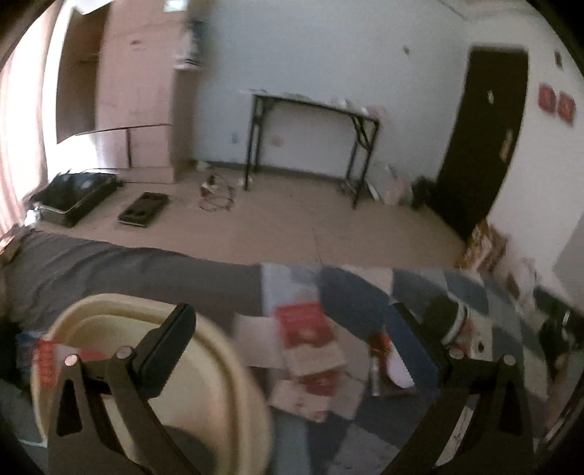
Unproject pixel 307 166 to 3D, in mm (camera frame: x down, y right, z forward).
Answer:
(-657, 177, 1880)

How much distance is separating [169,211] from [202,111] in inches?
36.78

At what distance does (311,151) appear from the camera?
5.907 ft

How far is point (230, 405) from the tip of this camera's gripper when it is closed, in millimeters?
141

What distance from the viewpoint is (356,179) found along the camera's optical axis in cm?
194.7

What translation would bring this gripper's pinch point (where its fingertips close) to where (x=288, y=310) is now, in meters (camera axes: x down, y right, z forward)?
(0.042, 0.002, 0.110)

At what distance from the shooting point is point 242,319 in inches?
10.46

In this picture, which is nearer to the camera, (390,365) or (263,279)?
(390,365)

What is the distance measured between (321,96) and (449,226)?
1.707m

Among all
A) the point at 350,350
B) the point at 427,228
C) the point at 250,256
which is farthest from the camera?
the point at 427,228

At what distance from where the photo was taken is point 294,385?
190 mm

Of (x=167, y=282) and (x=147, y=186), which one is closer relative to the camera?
(x=167, y=282)

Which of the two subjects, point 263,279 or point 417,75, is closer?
point 263,279

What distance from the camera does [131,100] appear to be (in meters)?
1.033

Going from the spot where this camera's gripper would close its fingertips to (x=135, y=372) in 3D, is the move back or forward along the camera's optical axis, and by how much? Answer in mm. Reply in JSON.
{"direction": "back", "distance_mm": 76}

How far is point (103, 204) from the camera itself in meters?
1.141

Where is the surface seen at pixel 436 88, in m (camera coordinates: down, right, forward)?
(-1.434, 1.404, 1.365)

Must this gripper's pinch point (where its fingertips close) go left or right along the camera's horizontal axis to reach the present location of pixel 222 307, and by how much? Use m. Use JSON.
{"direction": "left", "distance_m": 0.083}

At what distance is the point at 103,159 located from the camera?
1.248 meters

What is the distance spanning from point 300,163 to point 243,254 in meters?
1.148

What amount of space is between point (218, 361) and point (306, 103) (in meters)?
1.429

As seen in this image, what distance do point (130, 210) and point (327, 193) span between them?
1.446 metres

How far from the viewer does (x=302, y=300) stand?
299 millimetres

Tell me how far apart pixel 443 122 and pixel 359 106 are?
959 mm

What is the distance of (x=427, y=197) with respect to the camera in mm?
2075

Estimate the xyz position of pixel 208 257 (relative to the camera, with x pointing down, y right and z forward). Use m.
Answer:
(0.072, -0.366, 0.989)

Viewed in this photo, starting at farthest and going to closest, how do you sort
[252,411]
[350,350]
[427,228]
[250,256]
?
[427,228], [250,256], [350,350], [252,411]
